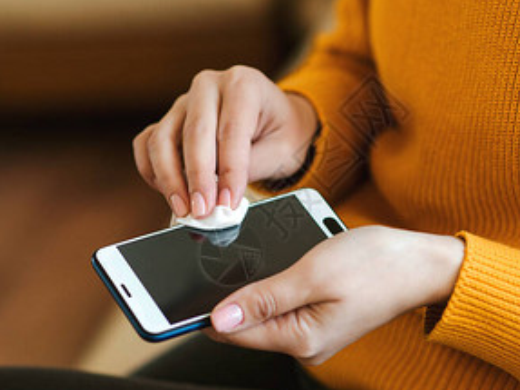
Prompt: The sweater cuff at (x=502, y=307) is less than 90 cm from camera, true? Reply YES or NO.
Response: YES.

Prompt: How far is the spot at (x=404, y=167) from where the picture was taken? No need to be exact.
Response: ~77 cm.

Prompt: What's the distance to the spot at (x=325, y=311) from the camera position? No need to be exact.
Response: ~64 cm.

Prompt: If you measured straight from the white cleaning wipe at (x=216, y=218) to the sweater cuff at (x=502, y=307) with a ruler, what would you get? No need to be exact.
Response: ~17 cm.

